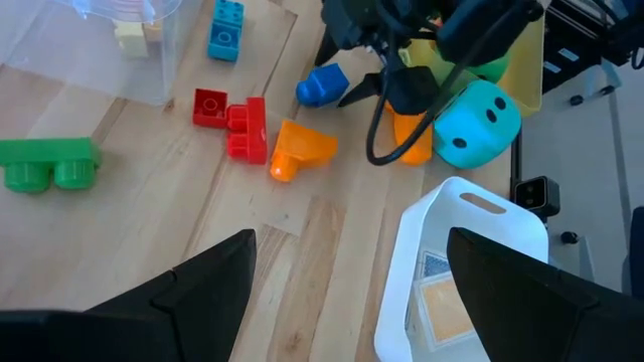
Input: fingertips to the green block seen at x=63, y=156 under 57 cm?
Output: yes
